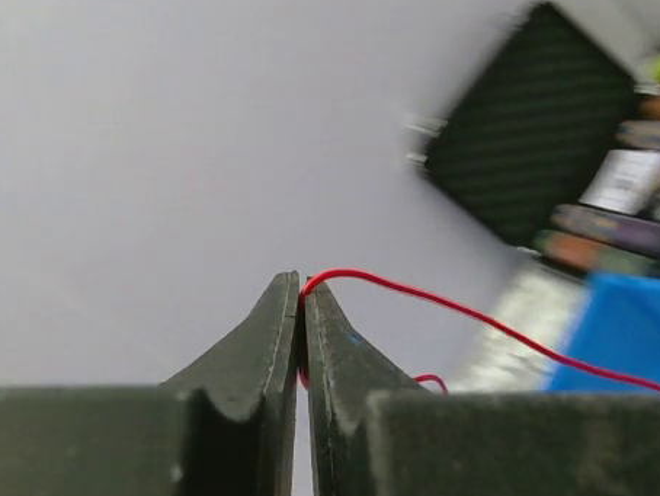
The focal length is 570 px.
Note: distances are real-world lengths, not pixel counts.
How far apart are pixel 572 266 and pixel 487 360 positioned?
6.61 inches

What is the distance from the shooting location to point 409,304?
800mm

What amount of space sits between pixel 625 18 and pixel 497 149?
0.343 meters

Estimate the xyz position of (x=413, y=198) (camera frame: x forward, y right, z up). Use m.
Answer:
(0.785, 0.114, 0.068)

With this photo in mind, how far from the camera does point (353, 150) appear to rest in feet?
2.435

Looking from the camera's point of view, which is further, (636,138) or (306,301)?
(636,138)

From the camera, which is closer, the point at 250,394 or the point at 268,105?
the point at 250,394

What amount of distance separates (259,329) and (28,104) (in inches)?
23.53

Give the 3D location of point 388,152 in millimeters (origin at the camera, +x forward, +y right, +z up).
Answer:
(762, 78, 129)

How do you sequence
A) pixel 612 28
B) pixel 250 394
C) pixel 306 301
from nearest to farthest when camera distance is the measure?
pixel 250 394, pixel 306 301, pixel 612 28

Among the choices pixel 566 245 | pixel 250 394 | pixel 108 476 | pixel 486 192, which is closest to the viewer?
pixel 108 476

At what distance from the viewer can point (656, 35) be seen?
90.6 cm

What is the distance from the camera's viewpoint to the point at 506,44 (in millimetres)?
766

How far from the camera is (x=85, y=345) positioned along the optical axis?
639mm

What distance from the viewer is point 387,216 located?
772mm

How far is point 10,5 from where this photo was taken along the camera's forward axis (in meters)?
0.567

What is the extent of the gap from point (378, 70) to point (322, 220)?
21.1 cm

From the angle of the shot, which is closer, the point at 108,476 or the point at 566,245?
the point at 108,476

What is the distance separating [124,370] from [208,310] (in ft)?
0.386

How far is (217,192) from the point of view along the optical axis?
67.9 centimetres

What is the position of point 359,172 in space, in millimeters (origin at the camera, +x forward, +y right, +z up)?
(749, 39, 100)

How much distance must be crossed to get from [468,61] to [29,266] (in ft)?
2.034

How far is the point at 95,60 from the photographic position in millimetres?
606
